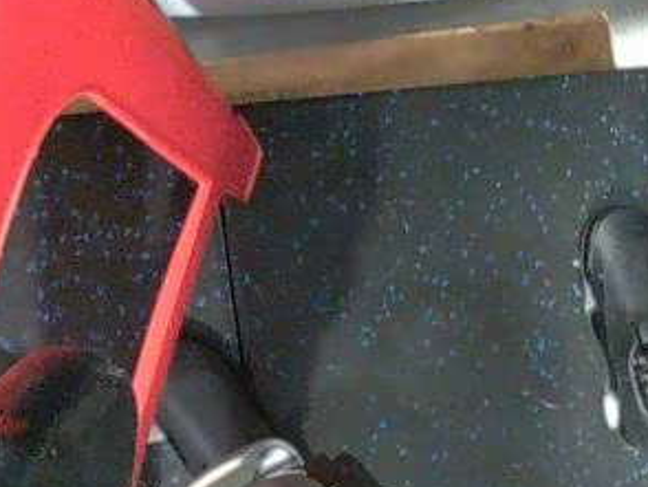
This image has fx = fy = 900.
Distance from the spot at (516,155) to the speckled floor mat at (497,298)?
11.1 cm.

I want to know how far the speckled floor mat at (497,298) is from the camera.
68.8 cm.

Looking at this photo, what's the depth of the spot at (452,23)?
78.1 cm.

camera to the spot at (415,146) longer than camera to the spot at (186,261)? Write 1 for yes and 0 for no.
1

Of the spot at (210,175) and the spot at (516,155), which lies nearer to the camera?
The spot at (210,175).

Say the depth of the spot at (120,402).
9.6 cm.

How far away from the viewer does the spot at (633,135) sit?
70.3 cm.

